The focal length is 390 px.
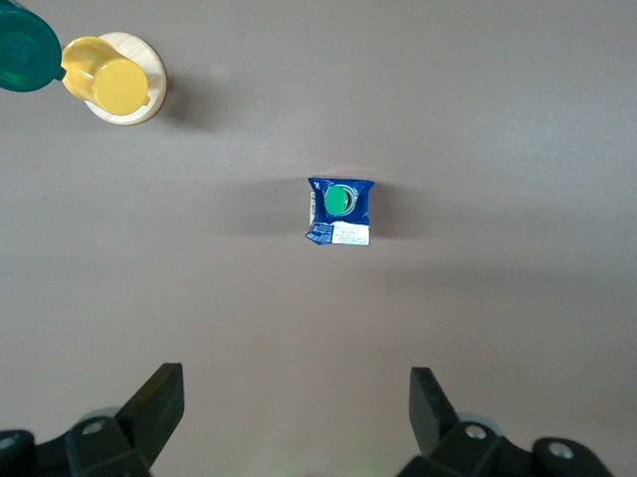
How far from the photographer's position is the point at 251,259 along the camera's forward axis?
2.061 feet

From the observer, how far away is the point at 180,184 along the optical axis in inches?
24.05

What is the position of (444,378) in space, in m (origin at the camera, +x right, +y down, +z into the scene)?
(0.208, 0.230, 0.651)

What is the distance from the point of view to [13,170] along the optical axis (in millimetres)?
619

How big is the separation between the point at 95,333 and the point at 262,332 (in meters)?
0.294

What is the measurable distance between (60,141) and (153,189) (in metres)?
0.165

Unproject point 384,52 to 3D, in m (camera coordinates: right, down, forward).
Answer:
(0.092, -0.279, 0.560)

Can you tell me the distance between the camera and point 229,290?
640mm

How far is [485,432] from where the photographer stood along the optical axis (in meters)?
0.104

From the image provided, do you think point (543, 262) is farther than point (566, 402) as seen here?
No

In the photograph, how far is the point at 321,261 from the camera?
2.045 feet

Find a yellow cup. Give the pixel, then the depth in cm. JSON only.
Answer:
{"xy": [105, 79], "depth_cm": 42.7}

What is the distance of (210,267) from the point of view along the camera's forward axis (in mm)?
634

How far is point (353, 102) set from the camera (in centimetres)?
57.6

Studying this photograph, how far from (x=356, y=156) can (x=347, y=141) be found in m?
0.026

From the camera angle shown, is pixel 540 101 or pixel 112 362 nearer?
pixel 540 101

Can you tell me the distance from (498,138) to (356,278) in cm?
30.3

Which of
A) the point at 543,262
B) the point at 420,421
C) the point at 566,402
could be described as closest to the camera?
the point at 420,421
